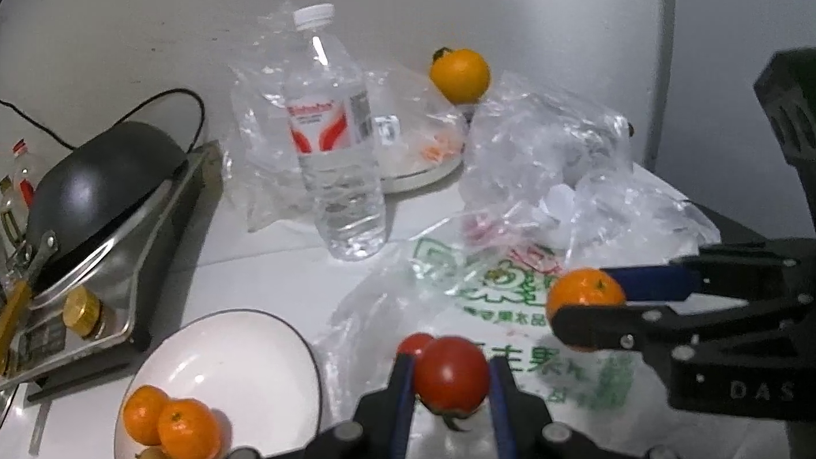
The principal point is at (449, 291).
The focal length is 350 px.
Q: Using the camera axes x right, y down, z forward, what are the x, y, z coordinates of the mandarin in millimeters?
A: (62, 5, 153)
